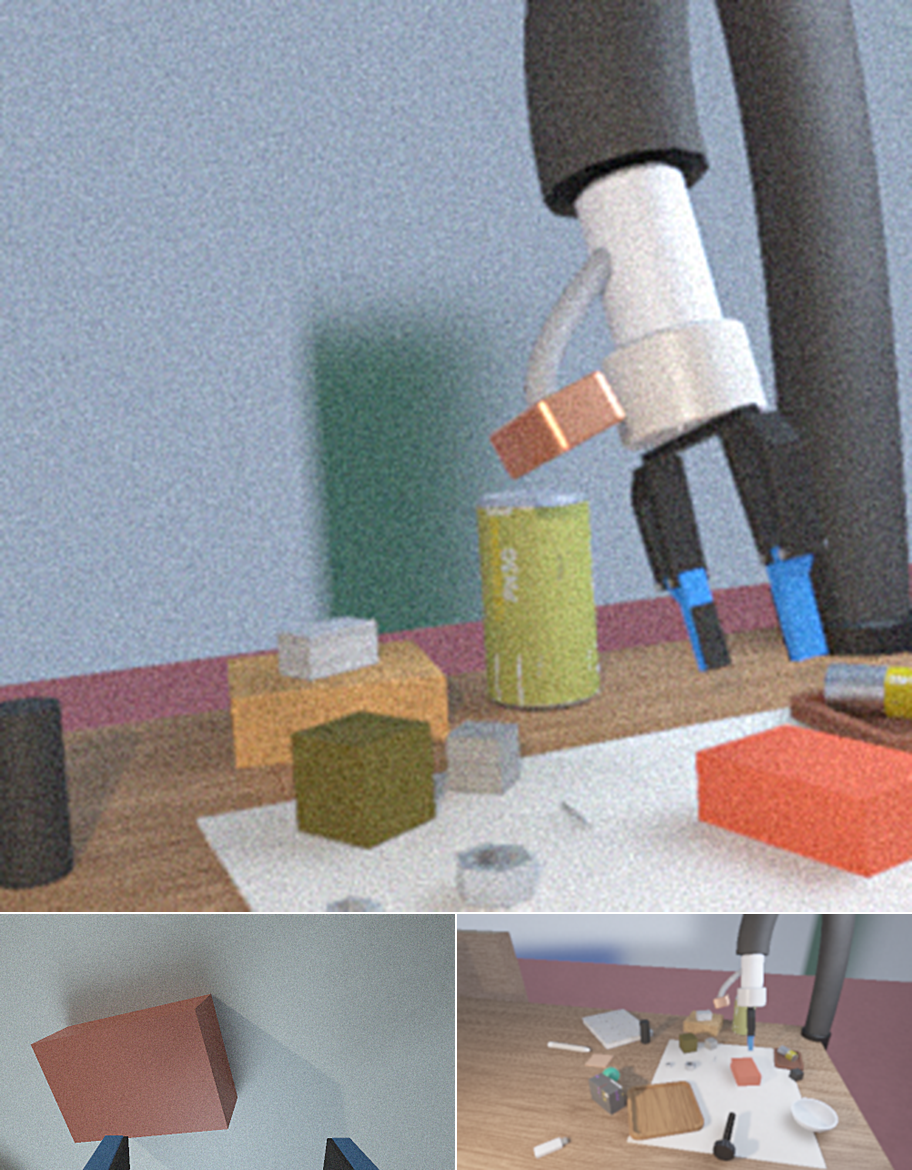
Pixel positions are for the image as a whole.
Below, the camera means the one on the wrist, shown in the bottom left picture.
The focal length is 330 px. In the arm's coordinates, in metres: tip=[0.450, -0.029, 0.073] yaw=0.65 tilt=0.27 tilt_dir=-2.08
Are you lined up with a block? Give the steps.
Block: at (141, 1072)
Spot straight below the gripper: (247, 1083)
Offset right in the image ≈ -0.045 m
Offset up in the image ≈ 0.014 m
Image right, in the arm's axes = (cos(yaw), sin(yaw)) = (cos(0.65), sin(0.65)) = (0.796, 0.605)
Image up, in the arm's axes = (-sin(yaw), cos(yaw)) = (-0.605, 0.796)
Move = offset right × image right + offset up × image up = -0.045 × (0.796, 0.605) + 0.014 × (-0.605, 0.796) = (-0.044, -0.016) m
New position = tip + move = (0.450, -0.029) + (-0.044, -0.016) = (0.406, -0.045) m
Length of the move = √((-0.044)² + (-0.016)²) = 0.047 m
Lined up (within 0.02 m)? 0.047 ≥ 0.02, so no
